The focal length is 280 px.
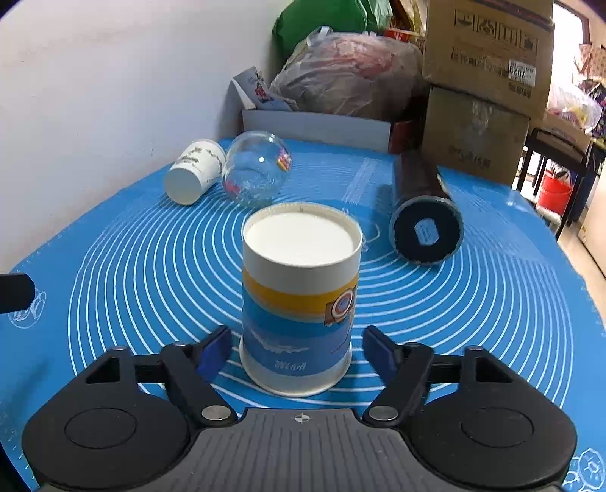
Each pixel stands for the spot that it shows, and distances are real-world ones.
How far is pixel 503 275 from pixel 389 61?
0.555 m

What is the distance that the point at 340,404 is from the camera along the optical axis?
0.140 meters

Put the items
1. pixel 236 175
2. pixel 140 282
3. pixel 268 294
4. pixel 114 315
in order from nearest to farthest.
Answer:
pixel 268 294, pixel 114 315, pixel 140 282, pixel 236 175

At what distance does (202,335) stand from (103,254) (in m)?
0.164

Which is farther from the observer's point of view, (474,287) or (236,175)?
(236,175)

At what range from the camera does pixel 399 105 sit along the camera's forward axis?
581 mm

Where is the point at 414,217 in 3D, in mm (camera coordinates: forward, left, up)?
(221, -91, 40)

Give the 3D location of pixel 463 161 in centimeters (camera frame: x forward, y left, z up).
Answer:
(52.7, -35.5, 23.2)

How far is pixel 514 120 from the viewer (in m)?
0.416

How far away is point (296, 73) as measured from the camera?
22.65 inches

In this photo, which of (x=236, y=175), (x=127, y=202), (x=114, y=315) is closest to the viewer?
(x=114, y=315)

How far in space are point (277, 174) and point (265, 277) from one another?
0.211 meters

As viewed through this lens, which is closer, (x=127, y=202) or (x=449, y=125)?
(x=127, y=202)

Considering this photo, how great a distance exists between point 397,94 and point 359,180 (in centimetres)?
35.5

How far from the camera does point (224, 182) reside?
0.306 m

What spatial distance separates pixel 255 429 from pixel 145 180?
0.461 meters

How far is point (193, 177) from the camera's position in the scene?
0.963 ft

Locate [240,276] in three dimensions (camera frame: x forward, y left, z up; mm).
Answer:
(222, 51, -9)

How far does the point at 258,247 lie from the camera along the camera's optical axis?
10.2cm

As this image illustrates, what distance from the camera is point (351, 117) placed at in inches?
20.47

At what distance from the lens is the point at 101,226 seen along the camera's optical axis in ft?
0.922

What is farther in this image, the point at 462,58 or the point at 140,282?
the point at 462,58

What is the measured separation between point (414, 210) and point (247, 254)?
165mm
